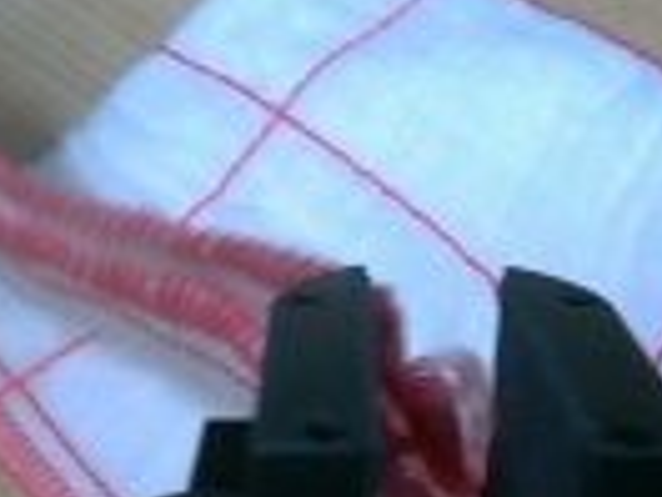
> If I'm looking through this camera, how far away is pixel column 37, row 439?
18.1 cm.
> Camera-to-pixel column 333, row 494 range?
7.3 cm.
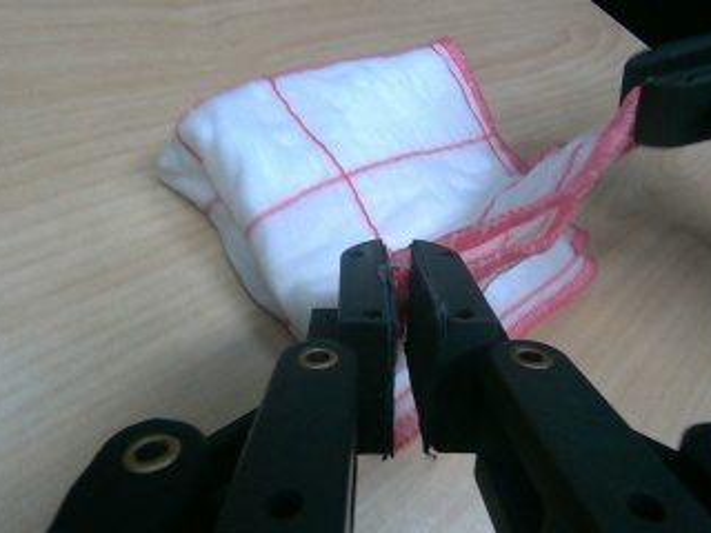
> If I'm looking through this camera, how far away is pixel column 49, row 260?
13.2 cm.
> Camera-to-red hem near column 501, row 227 range?
13.3 cm.
